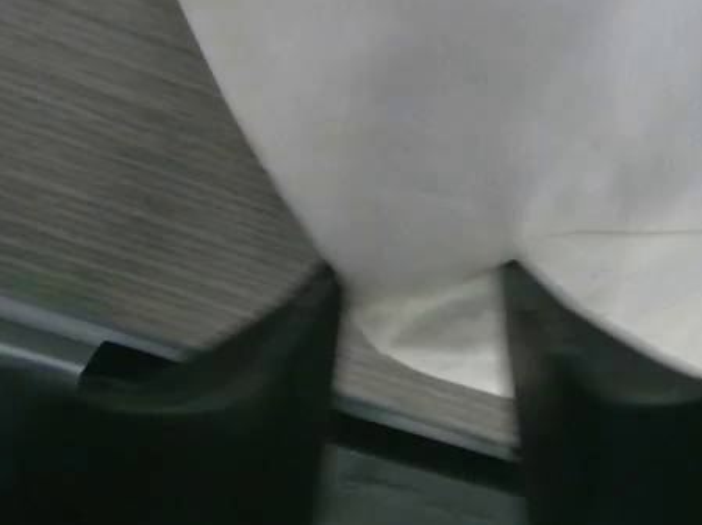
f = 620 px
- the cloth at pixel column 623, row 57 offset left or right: 4.0 centimetres right
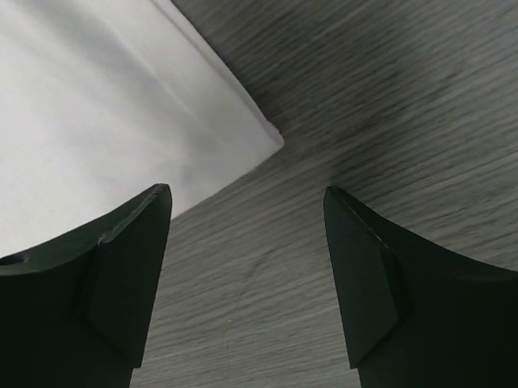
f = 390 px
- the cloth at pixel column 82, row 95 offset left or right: 7.3 centimetres left
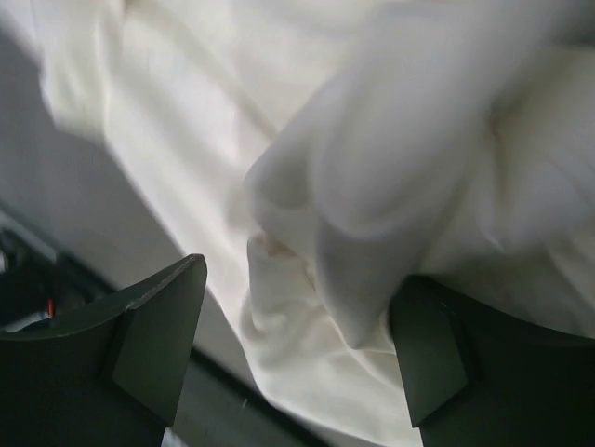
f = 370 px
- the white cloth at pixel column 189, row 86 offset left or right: 5.3 centimetres left
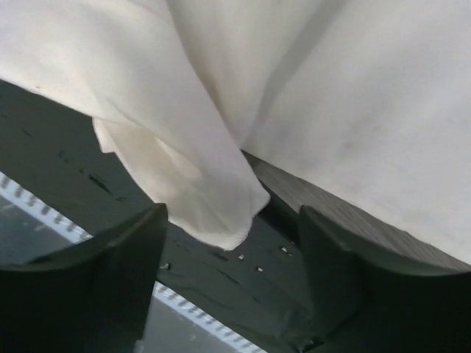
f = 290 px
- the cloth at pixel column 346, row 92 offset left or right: 6.0 centimetres right
